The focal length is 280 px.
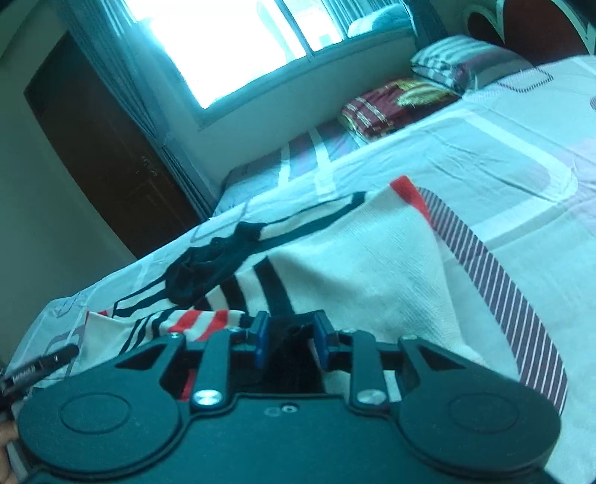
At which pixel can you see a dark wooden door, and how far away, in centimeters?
(104, 156), 164.1 centimeters

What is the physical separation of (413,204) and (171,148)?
1.70m

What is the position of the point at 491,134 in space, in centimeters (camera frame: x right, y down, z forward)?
(23.6, -14.3, 24.5)

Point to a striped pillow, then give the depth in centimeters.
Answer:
(458, 63), 84.7 centimeters

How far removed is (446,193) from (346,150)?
1.01 meters

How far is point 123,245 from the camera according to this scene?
2115 millimetres

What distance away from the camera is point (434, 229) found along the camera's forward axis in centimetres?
20.3

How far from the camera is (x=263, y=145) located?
168.6 centimetres

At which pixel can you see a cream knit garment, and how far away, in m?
[358,261], 0.198 m

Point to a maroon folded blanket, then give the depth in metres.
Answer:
(391, 108), 0.987 metres

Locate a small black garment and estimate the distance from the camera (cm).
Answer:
(209, 261), 33.5 cm

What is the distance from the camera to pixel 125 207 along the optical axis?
6.240 feet

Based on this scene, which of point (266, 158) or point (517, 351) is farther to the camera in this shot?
point (266, 158)

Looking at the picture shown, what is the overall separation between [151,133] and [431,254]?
179.3cm

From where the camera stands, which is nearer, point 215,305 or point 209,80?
point 215,305

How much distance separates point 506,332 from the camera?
0.390ft

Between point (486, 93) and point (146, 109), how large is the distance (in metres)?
1.73

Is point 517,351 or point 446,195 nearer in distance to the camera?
point 517,351

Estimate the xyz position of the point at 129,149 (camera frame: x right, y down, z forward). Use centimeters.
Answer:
(-117.4, -75.2, 163.9)

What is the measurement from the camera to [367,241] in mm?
209

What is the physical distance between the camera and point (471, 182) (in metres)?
0.21

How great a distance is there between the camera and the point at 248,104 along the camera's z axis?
1.54 meters
